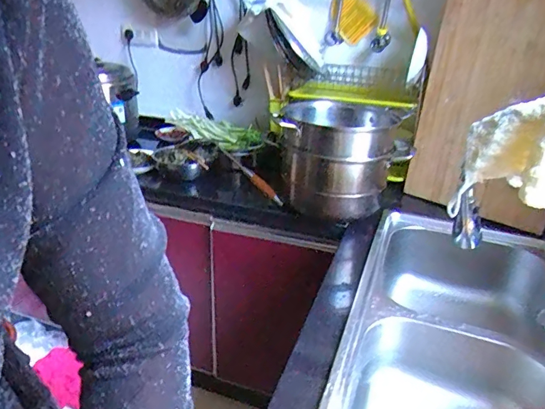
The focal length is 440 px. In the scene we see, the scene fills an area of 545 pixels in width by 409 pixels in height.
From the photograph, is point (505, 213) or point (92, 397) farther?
point (505, 213)

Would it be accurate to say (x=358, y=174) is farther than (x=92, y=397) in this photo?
Yes

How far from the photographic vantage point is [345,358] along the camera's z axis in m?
0.65

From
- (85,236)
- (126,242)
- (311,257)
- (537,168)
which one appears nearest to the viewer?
(85,236)

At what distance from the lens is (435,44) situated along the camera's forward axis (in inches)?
38.83

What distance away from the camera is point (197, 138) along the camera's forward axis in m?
1.32

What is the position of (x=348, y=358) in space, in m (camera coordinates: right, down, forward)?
(0.114, 0.228, 0.650)

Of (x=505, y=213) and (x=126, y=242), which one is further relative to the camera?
(x=505, y=213)

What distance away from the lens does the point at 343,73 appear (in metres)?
1.25

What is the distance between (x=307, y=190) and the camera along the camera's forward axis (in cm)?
101.1

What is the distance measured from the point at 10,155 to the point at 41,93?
0.03 meters

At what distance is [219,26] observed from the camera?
135.3 centimetres

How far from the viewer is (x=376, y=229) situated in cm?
102.0

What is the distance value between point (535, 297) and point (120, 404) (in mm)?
992

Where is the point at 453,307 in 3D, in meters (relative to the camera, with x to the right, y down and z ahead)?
(0.439, 0.249, 1.058)

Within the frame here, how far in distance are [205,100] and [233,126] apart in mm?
192

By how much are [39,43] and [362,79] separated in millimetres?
1081

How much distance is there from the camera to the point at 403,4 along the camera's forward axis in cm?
108.7

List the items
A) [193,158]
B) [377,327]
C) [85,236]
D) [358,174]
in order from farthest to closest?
[193,158], [358,174], [377,327], [85,236]

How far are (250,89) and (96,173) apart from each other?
1177 millimetres

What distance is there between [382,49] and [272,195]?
52.6 centimetres

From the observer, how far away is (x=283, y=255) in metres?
1.12

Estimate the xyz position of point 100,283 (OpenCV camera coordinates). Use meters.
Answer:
(-0.104, 0.048, 0.264)
